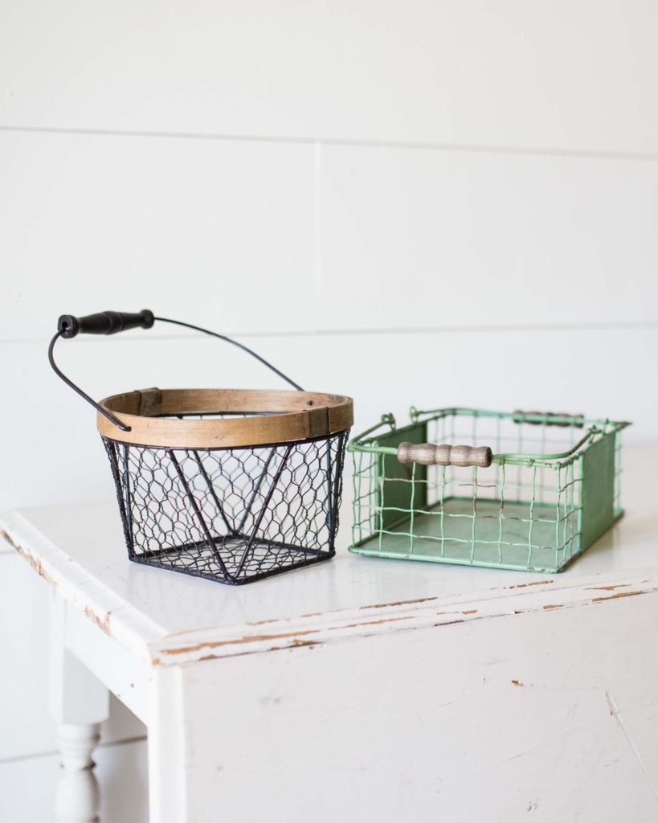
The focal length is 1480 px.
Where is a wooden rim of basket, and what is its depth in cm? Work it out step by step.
Position in the image: (222, 431)
Opposite edges: (96, 418), (353, 415)
Size in pixels = √((353 − 96)² + (418 − 415)²) = 257 px
True size ≈ 23.5 cm
Distance from the camera = focal length × true size / size in pixels = 1480 × 23.5 / 257 = 135.3 cm
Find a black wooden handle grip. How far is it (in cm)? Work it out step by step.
Position in the image: (104, 322)
Opposite edges: (57, 327), (153, 318)
Size in pixels = √((153 − 57)² + (327 − 318)²) = 96 px
True size ≈ 9.2 cm
Distance from the camera = focal length × true size / size in pixels = 1480 × 9.2 / 96 = 141.8 cm
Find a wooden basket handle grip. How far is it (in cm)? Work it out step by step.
Position in the image: (444, 454)
Opposite edges: (397, 452), (492, 456)
Size in pixels = √((492 − 397)² + (456 − 452)²) = 95 px
True size ≈ 8.6 cm
Distance from the camera = focal length × true size / size in pixels = 1480 × 8.6 / 95 = 134.0 cm
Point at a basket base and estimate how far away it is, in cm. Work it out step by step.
Position in the image: (478, 539)
Opposite edges: (352, 546), (619, 514)
Size in pixels = √((619 − 352)² + (546 − 514)²) = 269 px
True size ≈ 26.3 cm
Distance from the camera = focal length × true size / size in pixels = 1480 × 26.3 / 269 = 144.7 cm
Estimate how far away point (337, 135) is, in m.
1.866
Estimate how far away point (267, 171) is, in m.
1.831
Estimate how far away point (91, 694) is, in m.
1.691
